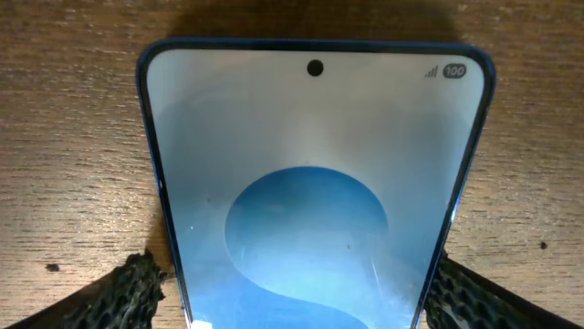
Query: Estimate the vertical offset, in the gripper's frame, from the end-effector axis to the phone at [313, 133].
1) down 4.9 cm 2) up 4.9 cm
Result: 2)
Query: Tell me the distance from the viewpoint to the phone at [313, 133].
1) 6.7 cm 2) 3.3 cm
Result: 1)
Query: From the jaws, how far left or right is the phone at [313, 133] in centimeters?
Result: Right 0.6 cm.
